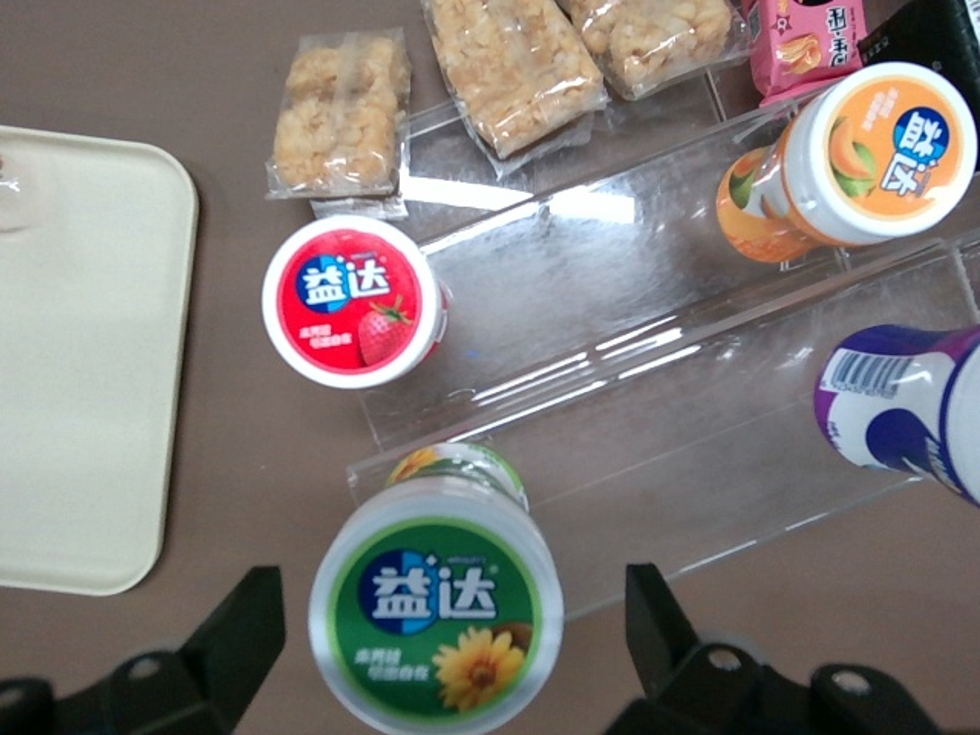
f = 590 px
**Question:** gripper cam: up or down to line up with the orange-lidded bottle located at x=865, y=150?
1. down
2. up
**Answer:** 2.

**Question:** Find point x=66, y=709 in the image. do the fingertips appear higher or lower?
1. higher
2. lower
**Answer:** 1.

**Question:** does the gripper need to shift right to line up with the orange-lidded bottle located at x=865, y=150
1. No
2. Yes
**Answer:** 2.

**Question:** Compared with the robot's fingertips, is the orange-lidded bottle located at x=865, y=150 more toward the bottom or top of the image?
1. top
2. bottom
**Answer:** 1.

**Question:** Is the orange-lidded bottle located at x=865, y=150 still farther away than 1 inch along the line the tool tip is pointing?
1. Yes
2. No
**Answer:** 1.

